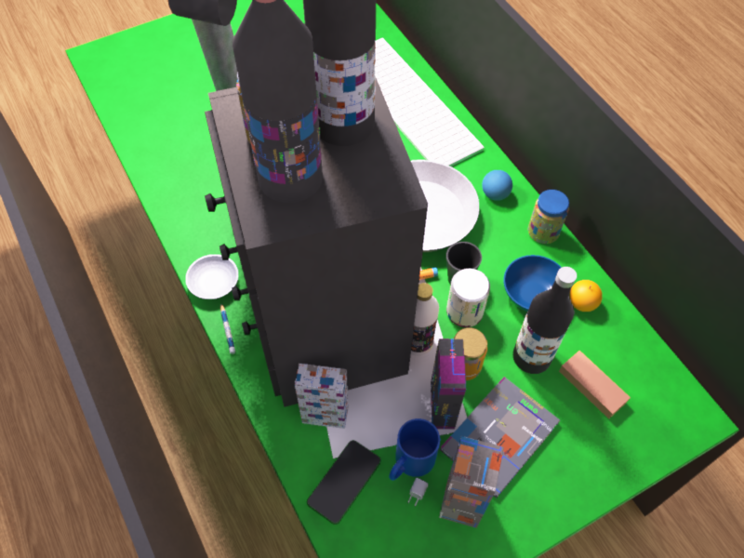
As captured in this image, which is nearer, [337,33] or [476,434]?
[337,33]

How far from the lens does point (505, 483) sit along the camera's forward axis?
1.328m

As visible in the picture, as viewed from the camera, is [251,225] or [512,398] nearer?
[251,225]

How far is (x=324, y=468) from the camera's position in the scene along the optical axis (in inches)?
53.33

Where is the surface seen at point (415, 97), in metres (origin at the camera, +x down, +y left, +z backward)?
(-0.438, -0.104, -1.816)

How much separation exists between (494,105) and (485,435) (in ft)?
2.578

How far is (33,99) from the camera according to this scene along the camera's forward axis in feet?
8.868

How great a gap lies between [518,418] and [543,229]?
1.345 ft

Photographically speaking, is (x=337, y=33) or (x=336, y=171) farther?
(x=336, y=171)

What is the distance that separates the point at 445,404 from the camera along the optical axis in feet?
4.234

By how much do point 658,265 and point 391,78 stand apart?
0.793 m

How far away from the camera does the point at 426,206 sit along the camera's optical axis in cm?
100.1

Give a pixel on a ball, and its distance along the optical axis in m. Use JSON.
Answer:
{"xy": [497, 185], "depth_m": 1.623}

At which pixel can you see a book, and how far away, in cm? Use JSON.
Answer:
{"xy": [506, 428], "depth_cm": 138.1}

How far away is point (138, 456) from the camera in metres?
1.416

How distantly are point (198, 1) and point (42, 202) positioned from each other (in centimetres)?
100.9

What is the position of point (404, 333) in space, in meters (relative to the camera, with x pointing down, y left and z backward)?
(0.094, -0.055, -1.297)

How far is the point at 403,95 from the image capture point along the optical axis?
1819 millimetres

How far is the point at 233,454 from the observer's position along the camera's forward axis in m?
2.023
